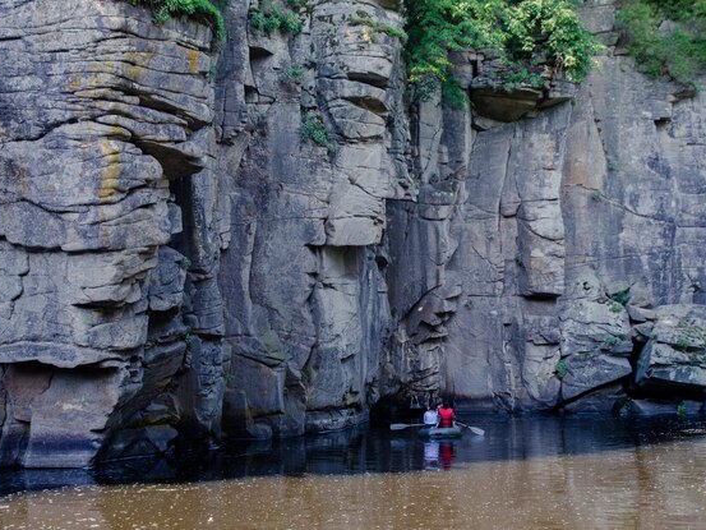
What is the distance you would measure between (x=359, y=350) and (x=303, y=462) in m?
6.44

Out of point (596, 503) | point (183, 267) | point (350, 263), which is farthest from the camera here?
point (350, 263)

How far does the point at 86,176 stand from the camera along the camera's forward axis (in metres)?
20.9

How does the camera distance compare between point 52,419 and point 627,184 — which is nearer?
point 52,419

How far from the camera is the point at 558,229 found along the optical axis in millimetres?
33994

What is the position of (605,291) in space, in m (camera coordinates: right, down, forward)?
(7.83, 0.83, 35.33)

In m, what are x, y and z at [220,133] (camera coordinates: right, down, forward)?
(-2.99, -2.97, 25.77)

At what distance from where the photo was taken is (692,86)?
120ft

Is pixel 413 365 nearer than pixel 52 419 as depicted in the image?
No

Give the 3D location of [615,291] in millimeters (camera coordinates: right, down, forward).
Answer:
(8185, 834, 35482)

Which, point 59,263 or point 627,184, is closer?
point 59,263

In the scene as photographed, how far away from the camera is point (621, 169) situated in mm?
36198

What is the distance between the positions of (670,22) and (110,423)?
2426 cm

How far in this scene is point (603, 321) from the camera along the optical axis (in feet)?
111

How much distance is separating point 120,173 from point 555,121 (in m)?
17.1

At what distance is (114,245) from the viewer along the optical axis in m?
21.0

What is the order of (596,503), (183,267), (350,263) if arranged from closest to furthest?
(596,503), (183,267), (350,263)

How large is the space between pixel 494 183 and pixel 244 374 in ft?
37.7

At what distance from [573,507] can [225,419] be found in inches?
403

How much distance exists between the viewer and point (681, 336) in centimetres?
3282

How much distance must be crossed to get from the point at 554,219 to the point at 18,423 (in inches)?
708

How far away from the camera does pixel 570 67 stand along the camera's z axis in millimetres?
33181

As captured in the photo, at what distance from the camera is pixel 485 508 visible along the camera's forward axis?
727 inches
